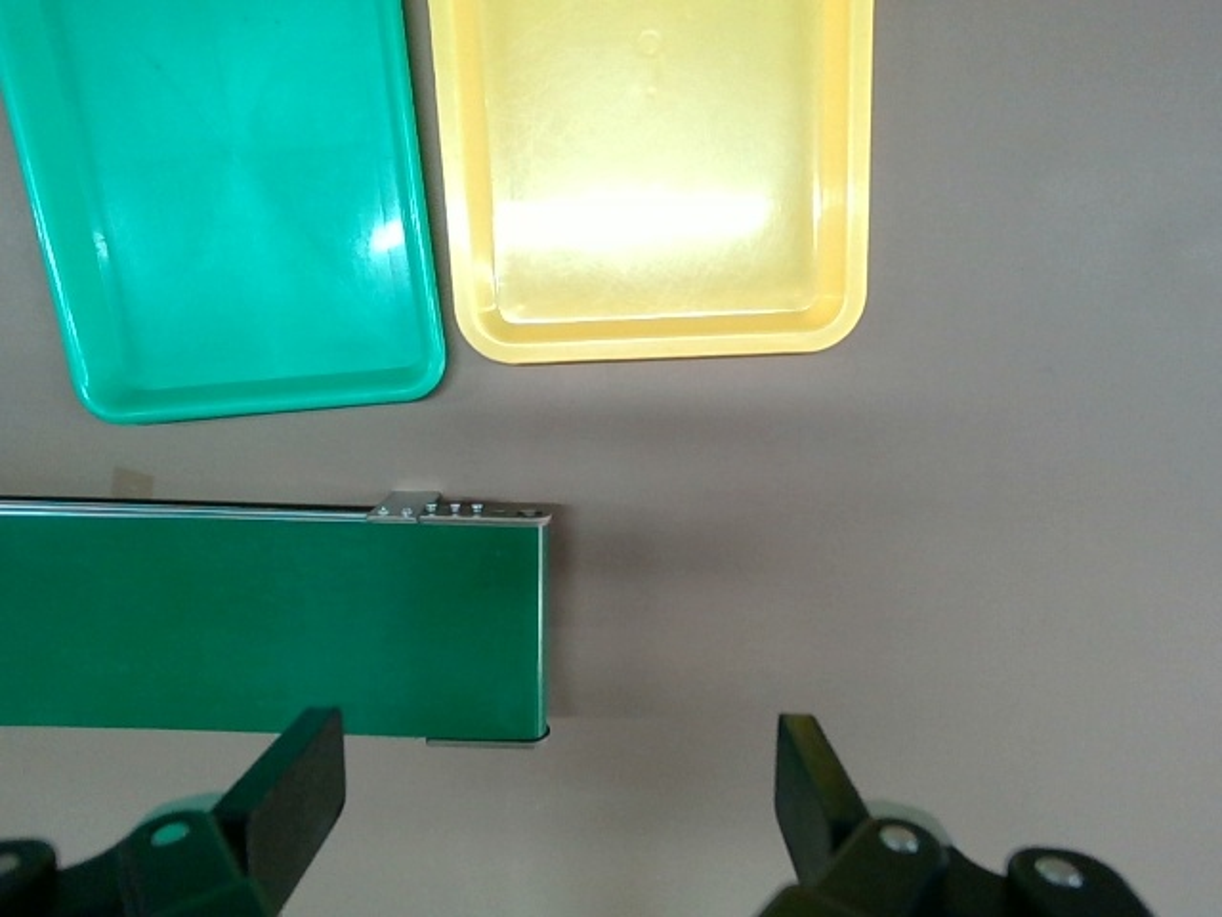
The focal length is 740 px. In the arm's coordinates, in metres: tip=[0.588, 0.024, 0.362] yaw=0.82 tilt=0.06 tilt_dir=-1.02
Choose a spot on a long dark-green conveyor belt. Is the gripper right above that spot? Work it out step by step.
Long dark-green conveyor belt: pixel (251, 612)
Going straight down, the gripper lands at: (603, 456)
Error right in the picture ≈ -0.227 m
Error up in the picture ≈ -0.087 m
Picture right, in the arm's axes = (cos(yaw), sin(yaw)) = (cos(0.82), sin(0.82)) = (0.682, 0.731)
Picture up, in the arm's axes = (-sin(yaw), cos(yaw)) = (-0.731, 0.682)
Move = error right × picture right + error up × picture up = -0.227 × (0.682, 0.731) + (-0.087) × (-0.731, 0.682) = (-0.091, -0.225) m
Target = tip + move = (0.588, 0.024) + (-0.091, -0.225) = (0.497, -0.201) m
Length of the move = √((-0.091)² + (-0.225)²) = 0.243 m
Lined up (within 0.02 m)? 0.243 ≥ 0.02, so no
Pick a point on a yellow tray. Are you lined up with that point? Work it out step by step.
Yellow tray: pixel (648, 193)
Going straight down, the gripper lands at: (603, 456)
Error right in the picture ≈ 0.033 m
Error up in the picture ≈ 0.176 m
Picture right, in the arm's axes = (cos(yaw), sin(yaw)) = (cos(0.82), sin(0.82)) = (0.682, 0.731)
Picture up, in the arm's axes = (-sin(yaw), cos(yaw)) = (-0.731, 0.682)
Move = error right × picture right + error up × picture up = 0.033 × (0.682, 0.731) + 0.176 × (-0.731, 0.682) = (-0.106, 0.144) m
Target = tip + move = (0.588, 0.024) + (-0.106, 0.144) = (0.482, 0.168) m
Length of the move = √((-0.106)² + 0.144²) = 0.179 m
Lined up (within 0.02 m)? 0.179 ≥ 0.02, so no
